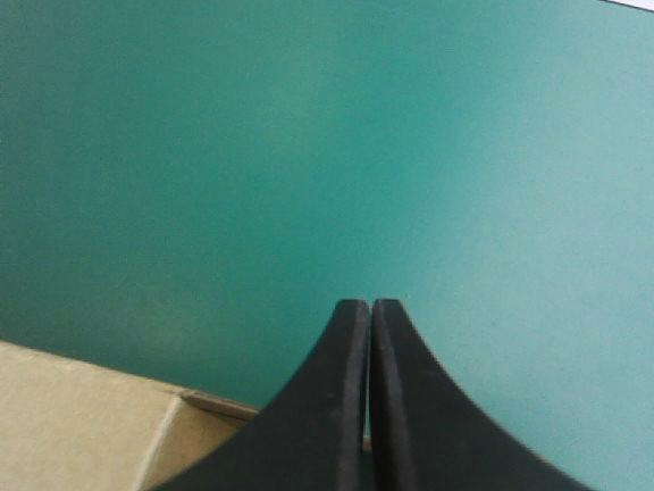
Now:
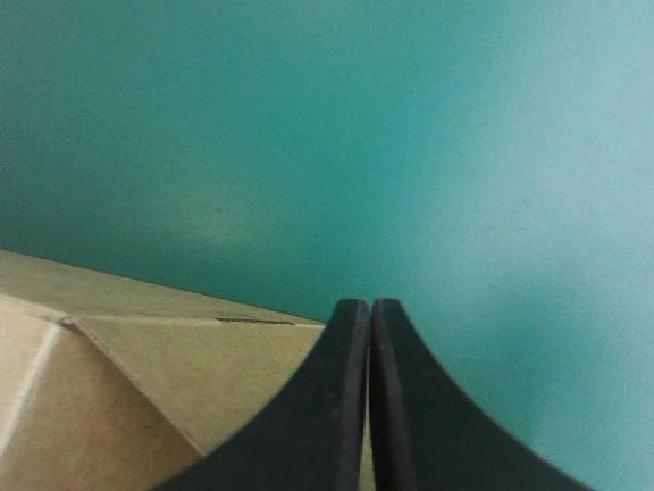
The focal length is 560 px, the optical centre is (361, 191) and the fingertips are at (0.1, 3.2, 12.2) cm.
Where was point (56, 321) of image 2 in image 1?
[177, 394]
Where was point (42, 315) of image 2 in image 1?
[166, 390]
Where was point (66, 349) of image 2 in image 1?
[182, 417]
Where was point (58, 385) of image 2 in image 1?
[174, 445]
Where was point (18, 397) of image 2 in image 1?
[148, 453]
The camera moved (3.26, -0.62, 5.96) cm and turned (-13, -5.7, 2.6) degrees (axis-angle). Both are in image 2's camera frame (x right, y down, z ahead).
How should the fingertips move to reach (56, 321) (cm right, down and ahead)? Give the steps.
Match in image 1: (177, 394)
Lens distortion: small
Corrected for the turn = (177, 394) rotated by (13, 5.7, -2.6) degrees = (251, 262)
Disparity in x = 251 − 56 = 195 px
Pixels from centre = 251 − 361 = -110 px
Depth = (focal length × move right − pixels from centre × move ahead) ÷ disparity = (560 × 3.26 − (-110) × 5.96) ÷ 195 = (1825.6 − (-655.6)) ÷ 195 = 2481.2 ÷ 195 = 12.7 cm
Right of the camera = (x − centre x) × depth ÷ focal length = (56 − 361) × 12.7 ÷ 560 = -6.9 cm
Down from the camera = (y − centre y) × depth ÷ focal length = (321 − 191) × 12.7 ÷ 560 = 2.9 cm
From the fingertips = (right, down, depth) − fingertips = (-6.9, 2.9, 12.7) − (0.1, 3.2, 12.2) = (-7.0, -0.3, 0.5) cm
Between the fingers? no
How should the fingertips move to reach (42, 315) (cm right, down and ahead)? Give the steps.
Match in image 1: (166, 390)
Lens distortion: small
Corrected for the turn = (166, 390) rotated by (13, 5.7, -2.6) degrees = (241, 259)
Disparity in x = 241 − 42 = 199 px
Pixels from centre = 241 − 361 = -120 px
Depth = (focal length × move right − pixels from centre × move ahead) ÷ disparity = (560 × 3.26 − (-120) × 5.96) ÷ 199 = (1825.6 − (-715.2)) ÷ 199 = 2540.8 ÷ 199 = 12.8 cm
Right of the camera = (x − centre x) × depth ÷ focal length = (42 − 361) × 12.8 ÷ 560 = -7.3 cm
Down from the camera = (y − centre y) × depth ÷ focal length = (315 − 191) × 12.8 ÷ 560 = 2.8 cm
From the fingertips = (right, down, depth) − fingertips = (-7.3, 2.8, 12.8) − (0.1, 3.2, 12.2) = (-7.4, -0.4, 0.6) cm
Between the fingers? no
